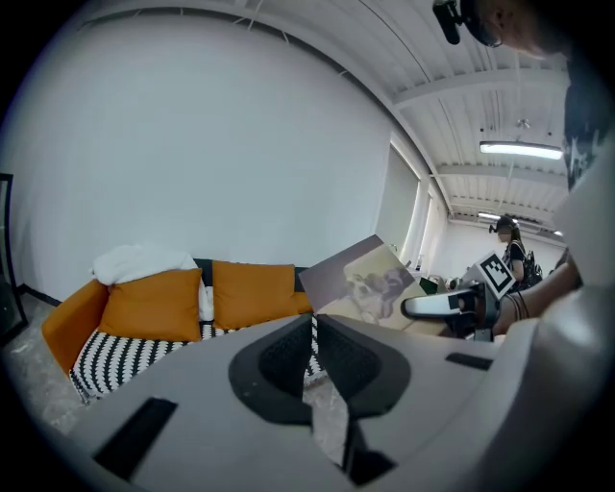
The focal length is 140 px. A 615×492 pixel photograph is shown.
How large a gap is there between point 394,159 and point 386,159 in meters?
0.640

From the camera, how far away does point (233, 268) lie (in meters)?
0.790

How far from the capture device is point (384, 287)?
0.210 meters

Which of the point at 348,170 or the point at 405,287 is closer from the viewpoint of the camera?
the point at 405,287

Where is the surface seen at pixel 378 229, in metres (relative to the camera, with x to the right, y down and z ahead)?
(0.986, -0.234, 1.926)

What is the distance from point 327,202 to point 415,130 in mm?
2138

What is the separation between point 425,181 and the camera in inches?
99.68

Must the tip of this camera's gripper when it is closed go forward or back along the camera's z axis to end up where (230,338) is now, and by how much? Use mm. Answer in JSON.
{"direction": "back", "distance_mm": 38}

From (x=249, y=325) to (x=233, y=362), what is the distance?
0.808 meters

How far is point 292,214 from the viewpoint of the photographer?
1065 mm

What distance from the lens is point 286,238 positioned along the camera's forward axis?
1.073 m

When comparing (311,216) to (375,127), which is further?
(375,127)

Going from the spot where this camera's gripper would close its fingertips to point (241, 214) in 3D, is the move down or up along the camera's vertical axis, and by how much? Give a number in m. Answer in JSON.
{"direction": "up", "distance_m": 0.254}

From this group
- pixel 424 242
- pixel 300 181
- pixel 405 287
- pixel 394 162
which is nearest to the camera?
pixel 405 287

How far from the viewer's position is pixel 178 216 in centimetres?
68.0

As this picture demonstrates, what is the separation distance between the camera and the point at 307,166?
3.467 feet

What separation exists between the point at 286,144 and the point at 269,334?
3.882 ft

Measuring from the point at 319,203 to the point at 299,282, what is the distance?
25.78 inches

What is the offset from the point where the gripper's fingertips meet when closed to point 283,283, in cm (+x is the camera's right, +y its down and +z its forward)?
(-16.6, 19.5, 80.6)

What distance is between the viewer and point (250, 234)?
93.3 cm

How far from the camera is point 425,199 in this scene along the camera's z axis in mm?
2534

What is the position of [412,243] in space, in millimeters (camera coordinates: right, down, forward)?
(2099, -43, 2555)

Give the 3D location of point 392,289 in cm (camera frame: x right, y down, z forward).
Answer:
(13.4, 7.0, 20.8)

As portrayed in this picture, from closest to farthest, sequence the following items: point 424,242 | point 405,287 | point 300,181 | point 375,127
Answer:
point 405,287 → point 300,181 → point 375,127 → point 424,242

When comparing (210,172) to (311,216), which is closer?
(210,172)

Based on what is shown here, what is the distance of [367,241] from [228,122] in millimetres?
1113

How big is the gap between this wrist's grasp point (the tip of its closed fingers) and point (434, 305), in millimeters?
173
